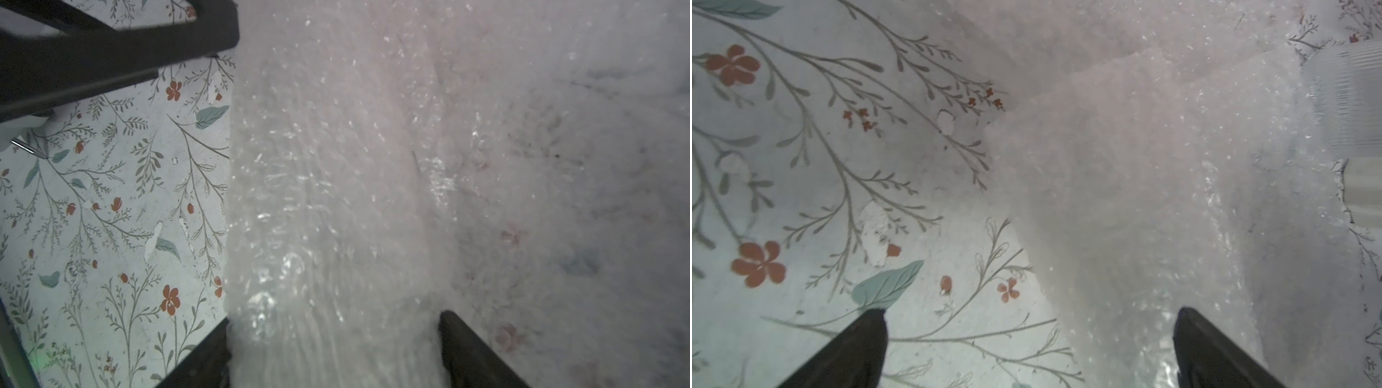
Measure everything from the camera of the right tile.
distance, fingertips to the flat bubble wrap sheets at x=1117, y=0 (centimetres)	16
